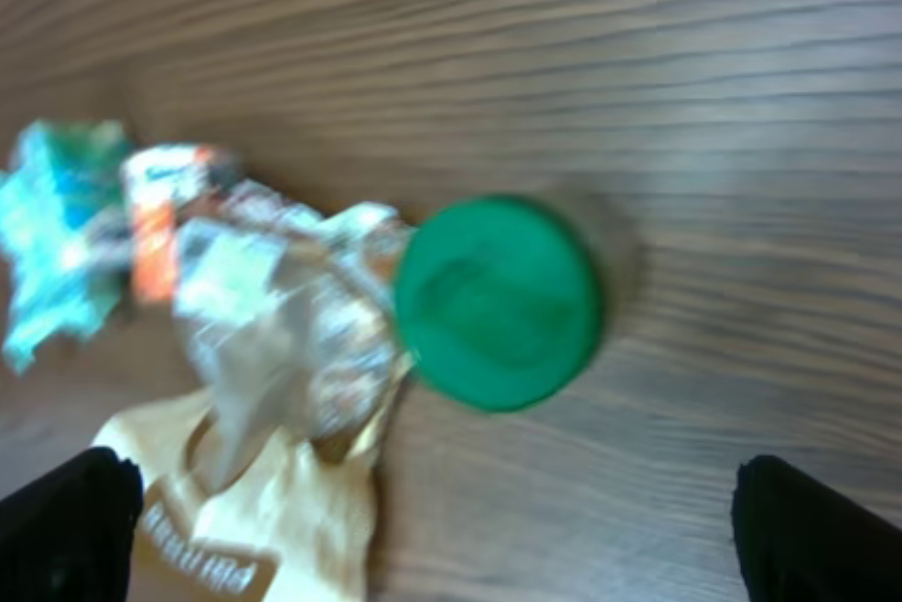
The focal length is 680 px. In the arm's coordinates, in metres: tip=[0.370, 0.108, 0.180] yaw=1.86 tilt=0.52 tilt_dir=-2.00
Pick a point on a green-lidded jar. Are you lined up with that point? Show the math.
Green-lidded jar: at (504, 296)
Where the gripper would land: (600, 327)
Gap right in the picture ≈ -0.028 m
Gap up in the picture ≈ 0.007 m
Picture right, in the arm's axes = (cos(yaw), sin(yaw)) = (cos(1.86), sin(1.86)) = (-0.285, 0.958)
Picture up, in the arm's axes = (-sin(yaw), cos(yaw)) = (-0.958, -0.285)
Move = gap right · picture right + gap up · picture up = -0.028 · (-0.285, 0.958) + 0.007 · (-0.958, -0.285) = (0.001, -0.029) m
Goal = tip + move = (0.370, 0.108) + (0.001, -0.029) = (0.371, 0.079) m
Length of the move = √(0.001² + (-0.029)²) = 0.029 m
Lined up (within 0.02 m)? 0.029 ≥ 0.02, so no
